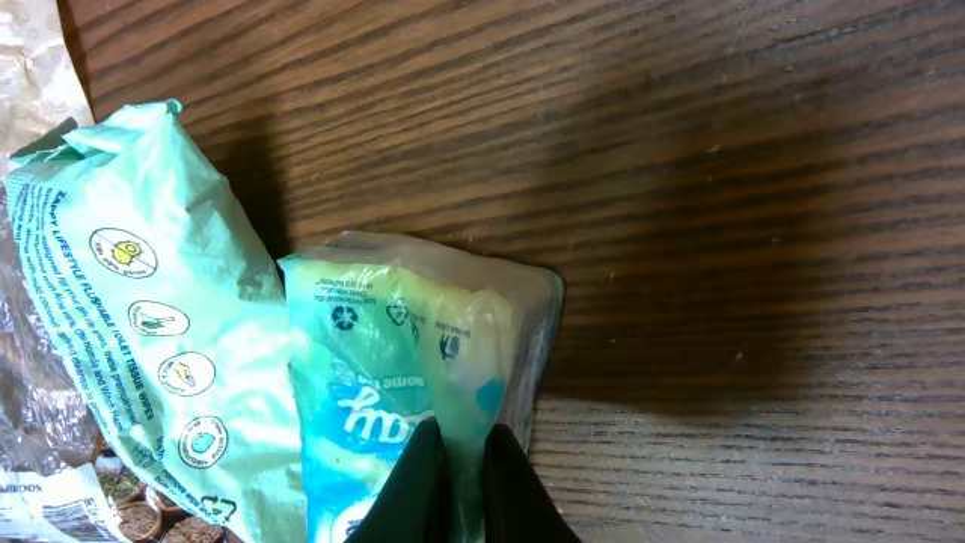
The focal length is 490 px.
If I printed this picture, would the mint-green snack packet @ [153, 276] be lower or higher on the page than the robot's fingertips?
higher

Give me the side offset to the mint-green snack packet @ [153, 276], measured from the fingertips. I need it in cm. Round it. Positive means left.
7

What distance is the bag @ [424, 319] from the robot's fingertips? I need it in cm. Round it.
3

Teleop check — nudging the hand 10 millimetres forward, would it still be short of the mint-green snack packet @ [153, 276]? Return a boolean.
true

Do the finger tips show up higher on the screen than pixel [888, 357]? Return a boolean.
false

